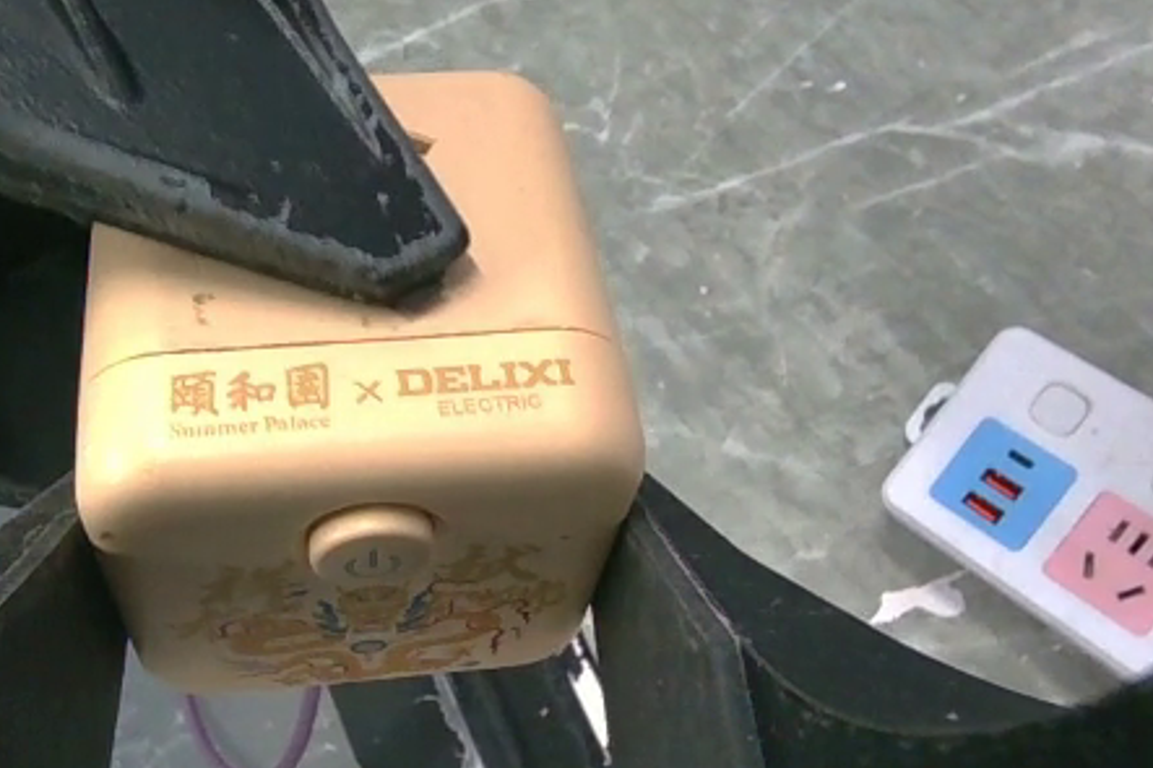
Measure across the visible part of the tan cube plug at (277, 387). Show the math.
Real size ≈ 5.3 cm
Edge pixels: (80, 407), (621, 353)
Size in pixels = sqrt((621 - 80)^2 + (407 - 353)^2) = 544 px
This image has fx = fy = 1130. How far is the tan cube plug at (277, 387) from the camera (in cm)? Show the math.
Depth = focal length * real size / size in pixels = 1130 * 5.3 / 544 = 11.0 cm
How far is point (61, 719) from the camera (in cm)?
10.4
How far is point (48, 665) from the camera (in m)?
0.100
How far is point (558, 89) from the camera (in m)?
0.551
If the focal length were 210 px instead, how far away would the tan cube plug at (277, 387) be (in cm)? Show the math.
Depth = focal length * real size / size in pixels = 210 * 5.3 / 544 = 2.0 cm
